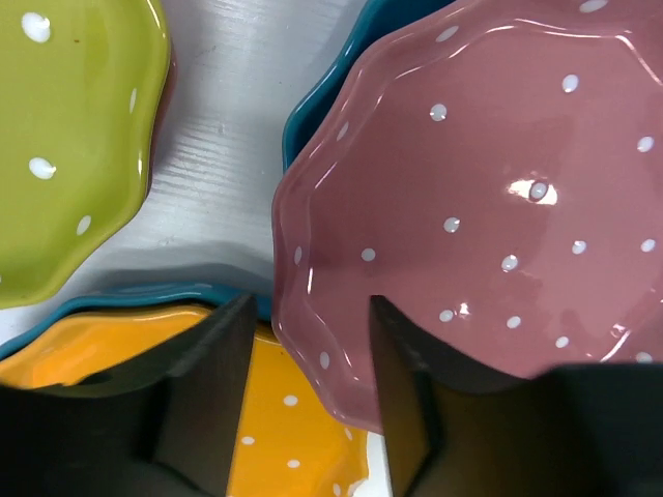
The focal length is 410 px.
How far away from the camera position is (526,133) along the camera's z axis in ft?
0.47

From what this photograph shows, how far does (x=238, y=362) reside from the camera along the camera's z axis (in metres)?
0.12

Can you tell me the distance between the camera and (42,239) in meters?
0.14

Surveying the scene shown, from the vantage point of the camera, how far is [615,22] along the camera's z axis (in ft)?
0.43

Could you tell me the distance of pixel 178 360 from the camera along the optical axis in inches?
3.33

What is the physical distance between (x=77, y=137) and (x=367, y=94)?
0.09 m

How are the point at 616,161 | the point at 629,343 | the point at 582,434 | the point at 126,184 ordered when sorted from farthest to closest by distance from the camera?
1. the point at 629,343
2. the point at 616,161
3. the point at 126,184
4. the point at 582,434

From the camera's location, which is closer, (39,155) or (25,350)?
(39,155)

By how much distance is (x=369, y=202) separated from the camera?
14.8 cm

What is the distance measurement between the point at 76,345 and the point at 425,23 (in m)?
0.18

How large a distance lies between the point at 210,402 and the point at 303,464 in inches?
6.64

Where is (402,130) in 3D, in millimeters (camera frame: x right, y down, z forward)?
(26, -43, 139)

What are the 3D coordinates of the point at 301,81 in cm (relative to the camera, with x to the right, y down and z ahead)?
(-0.9, -6.5, 15.0)

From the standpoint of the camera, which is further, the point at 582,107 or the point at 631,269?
the point at 631,269

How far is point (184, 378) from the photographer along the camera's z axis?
7.6 centimetres

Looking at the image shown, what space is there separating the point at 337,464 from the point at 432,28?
0.22 metres

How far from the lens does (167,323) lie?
0.16 meters
